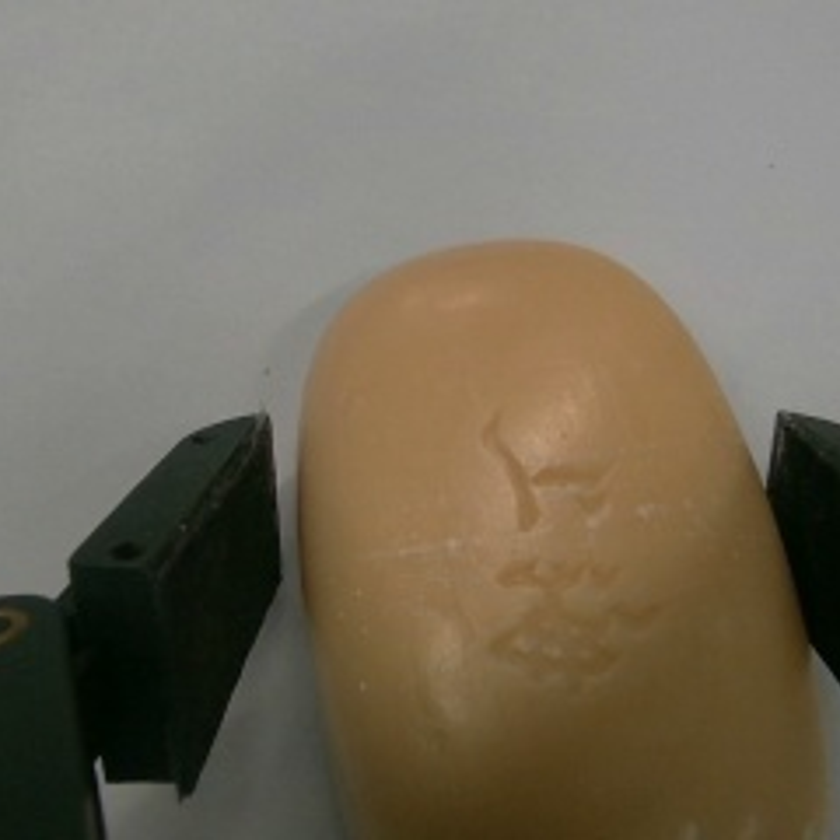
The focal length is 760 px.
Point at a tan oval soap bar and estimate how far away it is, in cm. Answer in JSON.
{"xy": [561, 642], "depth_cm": 6.8}
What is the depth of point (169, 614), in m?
0.065
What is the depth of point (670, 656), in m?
0.069
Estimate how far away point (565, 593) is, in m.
0.070
